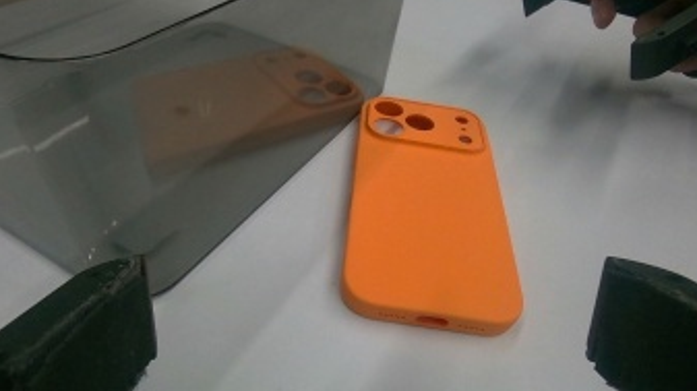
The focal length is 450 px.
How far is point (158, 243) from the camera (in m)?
0.17
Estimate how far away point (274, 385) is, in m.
0.16
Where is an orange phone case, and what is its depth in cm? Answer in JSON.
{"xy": [429, 267], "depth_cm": 18.9}
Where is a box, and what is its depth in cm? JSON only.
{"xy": [112, 116], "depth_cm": 12.2}
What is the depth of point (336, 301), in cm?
18.6
